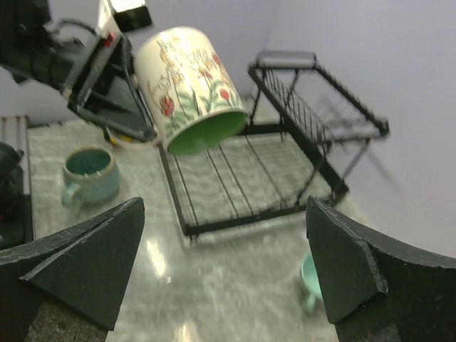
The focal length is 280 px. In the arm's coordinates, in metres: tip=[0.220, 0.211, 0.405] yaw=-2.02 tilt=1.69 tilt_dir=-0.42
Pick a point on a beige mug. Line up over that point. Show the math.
Beige mug: pixel (190, 95)
Going straight down, the gripper lands: below the picture
Offset right in the picture ≈ -0.035 m
Offset up in the picture ≈ 0.158 m
Picture right, in the arm's axes = (cos(yaw), sin(yaw)) = (cos(-2.02), sin(-2.02)) = (-0.434, -0.901)
Picture up, in the arm's axes = (-sin(yaw), cos(yaw)) = (0.901, -0.434)
Move = offset right * picture right + offset up * picture up = -0.035 * (-0.434, -0.901) + 0.158 * (0.901, -0.434) = (0.158, -0.037) m
Goal = tip + move = (0.220, 0.211) + (0.158, -0.037) = (0.378, 0.174) m
Distance to move = sqrt(0.158^2 + (-0.037)^2) = 0.162 m
Already lined up (within 0.02 m)? 0.162 >= 0.02, so no
